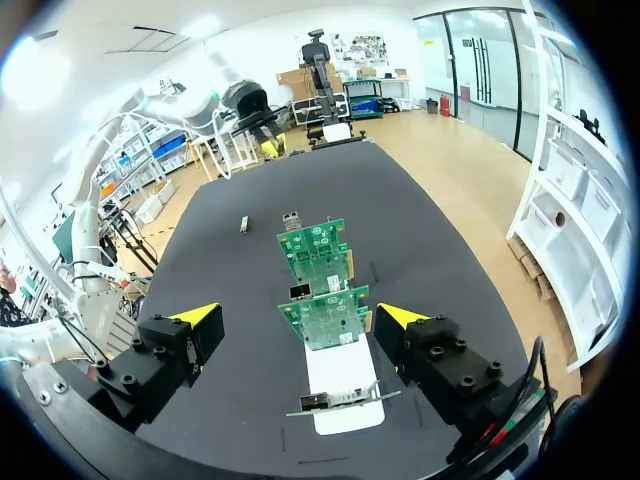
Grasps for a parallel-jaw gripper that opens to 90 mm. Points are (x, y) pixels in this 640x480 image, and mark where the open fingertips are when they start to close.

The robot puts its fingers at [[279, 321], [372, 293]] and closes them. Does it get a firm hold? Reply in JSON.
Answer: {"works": true}

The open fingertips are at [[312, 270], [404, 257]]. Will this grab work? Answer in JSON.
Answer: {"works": false, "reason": "misses"}

